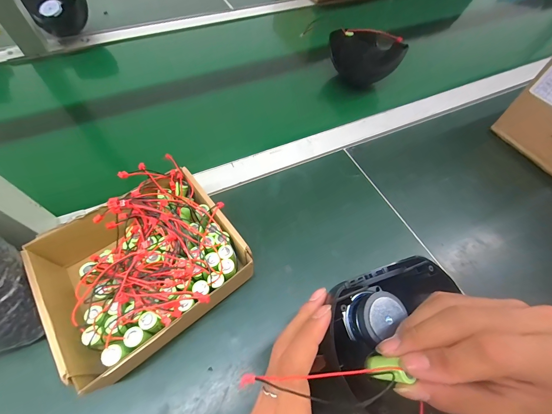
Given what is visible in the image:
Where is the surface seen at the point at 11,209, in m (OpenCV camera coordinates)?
(-0.247, 0.002, 0.246)

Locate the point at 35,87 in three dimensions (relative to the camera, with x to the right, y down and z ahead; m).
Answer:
(-0.532, -0.265, 0.585)

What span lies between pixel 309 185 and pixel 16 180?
709 millimetres

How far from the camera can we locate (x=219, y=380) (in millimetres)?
236

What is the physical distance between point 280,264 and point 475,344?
183 millimetres

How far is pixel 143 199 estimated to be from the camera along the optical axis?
0.827 ft

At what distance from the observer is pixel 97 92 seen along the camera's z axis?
0.63 m

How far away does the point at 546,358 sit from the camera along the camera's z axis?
5.42 inches

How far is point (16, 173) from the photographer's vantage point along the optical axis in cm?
61.8

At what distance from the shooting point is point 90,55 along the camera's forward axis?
57.4 cm

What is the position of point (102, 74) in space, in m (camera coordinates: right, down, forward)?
(-0.402, -0.308, 0.613)

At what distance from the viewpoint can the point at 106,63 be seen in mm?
608

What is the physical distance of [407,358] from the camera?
160 mm

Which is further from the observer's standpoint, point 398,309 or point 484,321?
point 398,309

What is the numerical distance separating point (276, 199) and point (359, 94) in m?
0.35

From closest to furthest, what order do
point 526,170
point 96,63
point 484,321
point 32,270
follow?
point 484,321 < point 32,270 < point 526,170 < point 96,63

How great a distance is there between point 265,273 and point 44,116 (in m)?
0.69

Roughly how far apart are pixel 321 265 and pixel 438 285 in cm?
11.2

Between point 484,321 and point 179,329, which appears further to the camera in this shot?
point 179,329

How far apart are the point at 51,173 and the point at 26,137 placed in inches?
3.85

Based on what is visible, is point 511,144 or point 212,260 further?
point 511,144

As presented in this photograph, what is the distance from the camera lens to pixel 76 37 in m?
0.53

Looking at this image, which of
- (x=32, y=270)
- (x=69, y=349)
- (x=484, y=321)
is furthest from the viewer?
(x=32, y=270)
